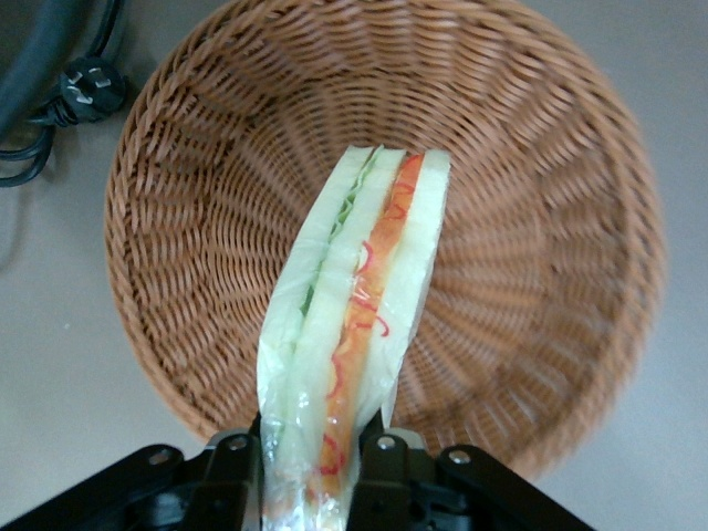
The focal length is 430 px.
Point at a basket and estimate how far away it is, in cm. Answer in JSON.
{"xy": [199, 221], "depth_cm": 27.9}
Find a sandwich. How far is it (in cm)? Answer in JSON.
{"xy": [354, 332], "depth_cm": 13.6}
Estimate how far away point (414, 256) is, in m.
0.15
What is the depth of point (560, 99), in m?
0.20
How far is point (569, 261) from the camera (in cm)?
23.2
